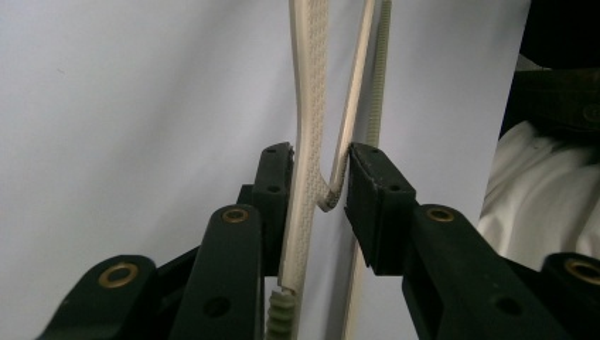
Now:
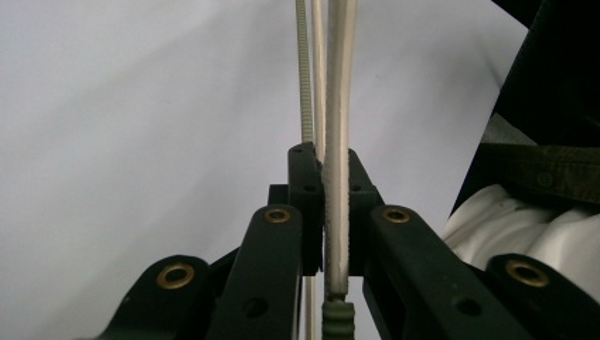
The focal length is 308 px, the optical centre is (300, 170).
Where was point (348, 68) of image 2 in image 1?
moved
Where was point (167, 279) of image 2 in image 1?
on the gripper
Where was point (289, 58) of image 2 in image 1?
out of view
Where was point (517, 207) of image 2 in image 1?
[553, 148]
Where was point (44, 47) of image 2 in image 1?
out of view
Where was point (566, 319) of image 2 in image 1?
on the gripper
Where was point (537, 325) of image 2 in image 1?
on the gripper
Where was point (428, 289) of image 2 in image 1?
on the gripper
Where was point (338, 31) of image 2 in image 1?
moved
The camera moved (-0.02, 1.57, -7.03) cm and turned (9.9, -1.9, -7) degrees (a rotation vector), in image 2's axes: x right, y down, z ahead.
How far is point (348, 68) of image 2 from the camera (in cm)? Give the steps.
Same point in image 1: it moved, so can't triangulate
Estimated depth ≈ 7.5 cm
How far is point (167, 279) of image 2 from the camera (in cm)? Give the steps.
Same point in image 1: it moves with the camera, so can't triangulate
Estimated depth ≈ 6.0 cm
